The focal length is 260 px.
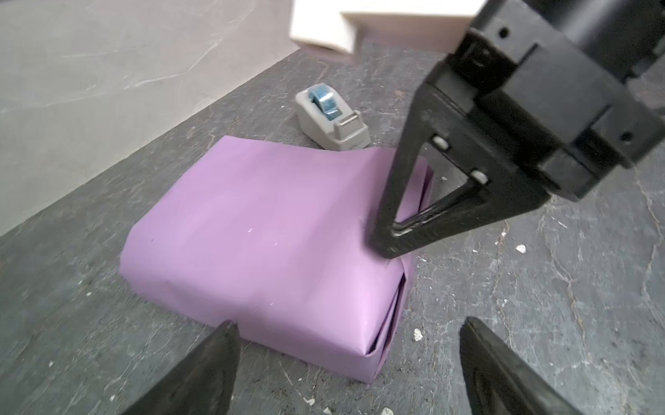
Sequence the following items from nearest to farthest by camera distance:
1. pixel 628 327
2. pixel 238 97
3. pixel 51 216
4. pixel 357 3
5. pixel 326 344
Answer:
pixel 357 3, pixel 326 344, pixel 628 327, pixel 51 216, pixel 238 97

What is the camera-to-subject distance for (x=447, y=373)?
6.97 inches

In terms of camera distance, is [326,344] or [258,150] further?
[258,150]

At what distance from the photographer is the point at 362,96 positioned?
0.429 meters

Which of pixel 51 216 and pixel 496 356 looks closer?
pixel 496 356

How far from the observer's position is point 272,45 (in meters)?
0.619

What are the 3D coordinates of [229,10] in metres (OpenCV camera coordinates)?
(-0.206, -0.374, 0.523)

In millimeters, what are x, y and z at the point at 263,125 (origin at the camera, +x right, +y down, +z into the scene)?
(-111, -126, 433)

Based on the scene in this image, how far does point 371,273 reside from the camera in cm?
14.8

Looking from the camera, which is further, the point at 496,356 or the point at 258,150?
the point at 258,150

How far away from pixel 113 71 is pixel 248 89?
0.209 metres

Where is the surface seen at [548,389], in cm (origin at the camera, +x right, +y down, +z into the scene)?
(5.2, 4.0, 6.3)

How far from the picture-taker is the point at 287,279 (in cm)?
15.7

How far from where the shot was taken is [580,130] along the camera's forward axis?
7.4cm

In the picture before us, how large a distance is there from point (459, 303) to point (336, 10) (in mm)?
199

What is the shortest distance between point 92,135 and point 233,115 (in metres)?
0.212

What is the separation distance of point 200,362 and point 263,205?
0.417 ft

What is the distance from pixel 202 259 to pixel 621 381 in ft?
0.879

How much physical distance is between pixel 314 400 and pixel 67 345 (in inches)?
9.03

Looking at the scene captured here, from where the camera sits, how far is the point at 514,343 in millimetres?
178

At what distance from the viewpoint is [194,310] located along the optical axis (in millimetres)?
198

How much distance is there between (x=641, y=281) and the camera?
7.14 inches

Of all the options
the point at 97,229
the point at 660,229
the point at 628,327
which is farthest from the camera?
the point at 97,229
